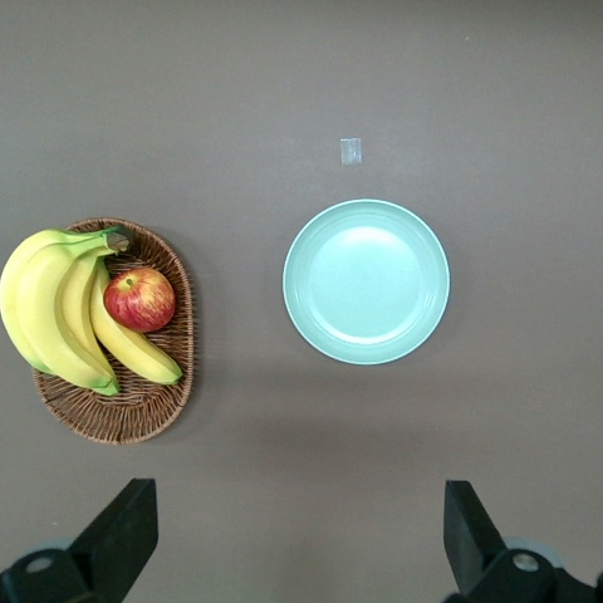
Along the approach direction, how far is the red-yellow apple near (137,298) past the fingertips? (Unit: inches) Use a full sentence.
Only counting the approach direction, the red-yellow apple near (137,298) is forward of the fingertip plane by 15.4 in.
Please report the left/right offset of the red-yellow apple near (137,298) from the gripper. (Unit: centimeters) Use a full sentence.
For the fingers to line up with the red-yellow apple near (137,298), the hand should shift 21.2 cm left.
